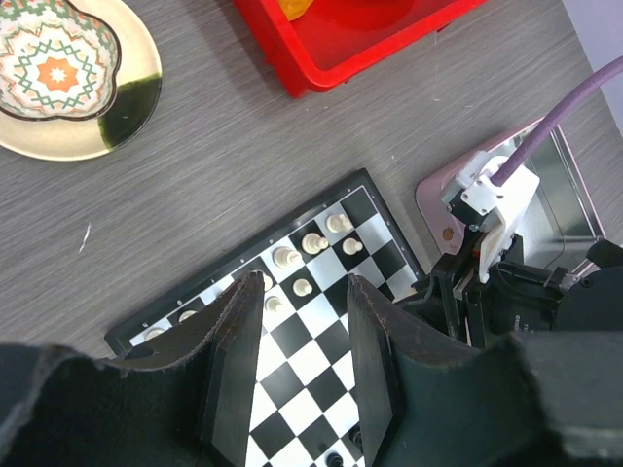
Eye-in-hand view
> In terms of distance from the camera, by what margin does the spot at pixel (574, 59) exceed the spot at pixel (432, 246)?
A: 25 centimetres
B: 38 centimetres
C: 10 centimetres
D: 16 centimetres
C
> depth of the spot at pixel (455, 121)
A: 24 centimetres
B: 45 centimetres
B
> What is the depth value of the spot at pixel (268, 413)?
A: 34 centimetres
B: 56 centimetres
A
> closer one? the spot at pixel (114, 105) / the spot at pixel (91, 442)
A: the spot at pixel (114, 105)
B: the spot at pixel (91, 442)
B
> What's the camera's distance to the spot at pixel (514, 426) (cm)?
4 centimetres
